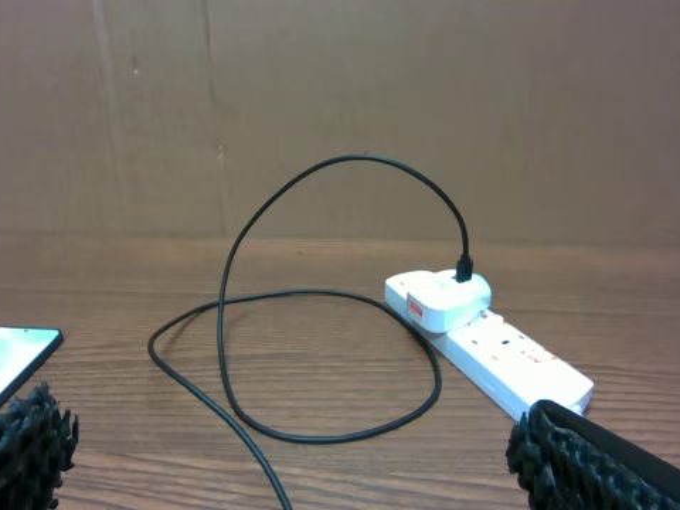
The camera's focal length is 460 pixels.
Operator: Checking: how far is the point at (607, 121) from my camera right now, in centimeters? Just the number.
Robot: 57
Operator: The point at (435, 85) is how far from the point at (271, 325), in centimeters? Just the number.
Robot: 35
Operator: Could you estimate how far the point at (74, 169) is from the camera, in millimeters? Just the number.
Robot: 614
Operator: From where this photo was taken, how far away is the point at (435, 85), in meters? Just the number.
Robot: 0.56
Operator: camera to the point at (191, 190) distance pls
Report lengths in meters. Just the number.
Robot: 0.62
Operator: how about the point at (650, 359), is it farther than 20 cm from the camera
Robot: yep
